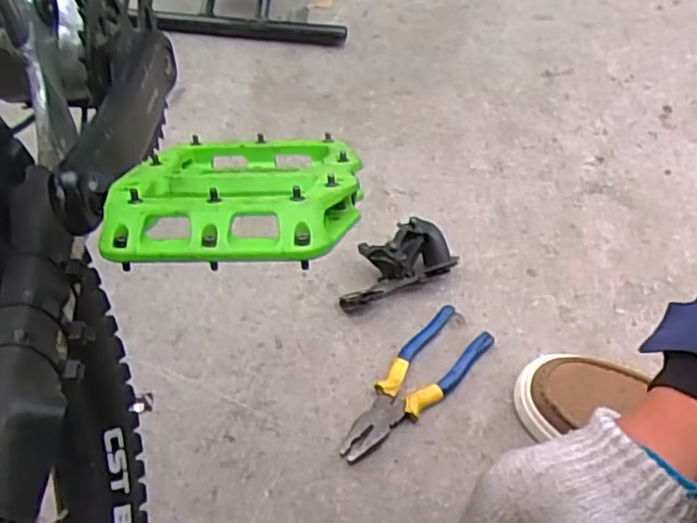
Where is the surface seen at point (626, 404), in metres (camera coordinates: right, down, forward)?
(0.247, 0.127, 0.578)

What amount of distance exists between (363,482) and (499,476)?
11.39 inches

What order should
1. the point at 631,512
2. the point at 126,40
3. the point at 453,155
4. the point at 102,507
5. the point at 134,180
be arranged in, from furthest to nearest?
the point at 453,155, the point at 102,507, the point at 126,40, the point at 631,512, the point at 134,180

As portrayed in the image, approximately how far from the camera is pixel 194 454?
0.61 m

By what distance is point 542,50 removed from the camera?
945 millimetres

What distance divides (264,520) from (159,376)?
180 millimetres

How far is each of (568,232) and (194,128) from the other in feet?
1.62

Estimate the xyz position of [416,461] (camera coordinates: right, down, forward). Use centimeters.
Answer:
(6.4, 18.8, 60.9)

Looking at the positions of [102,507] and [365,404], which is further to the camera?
[365,404]

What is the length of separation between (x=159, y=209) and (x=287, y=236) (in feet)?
0.16

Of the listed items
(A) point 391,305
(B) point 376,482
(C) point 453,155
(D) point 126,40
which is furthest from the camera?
(C) point 453,155

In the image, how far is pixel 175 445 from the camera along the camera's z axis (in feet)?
2.02

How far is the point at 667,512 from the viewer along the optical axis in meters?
0.30

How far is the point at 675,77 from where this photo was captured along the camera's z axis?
910 millimetres

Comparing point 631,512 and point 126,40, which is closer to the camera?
point 631,512

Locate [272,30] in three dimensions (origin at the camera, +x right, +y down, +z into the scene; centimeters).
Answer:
(-11.1, -33.7, 95.2)

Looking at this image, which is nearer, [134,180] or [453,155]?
[134,180]

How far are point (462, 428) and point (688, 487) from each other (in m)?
0.34

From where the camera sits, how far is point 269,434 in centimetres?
62.2

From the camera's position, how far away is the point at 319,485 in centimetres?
59.5

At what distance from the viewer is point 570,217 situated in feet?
2.55

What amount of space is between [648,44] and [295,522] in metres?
0.82

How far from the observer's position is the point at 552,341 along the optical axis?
68.3 cm
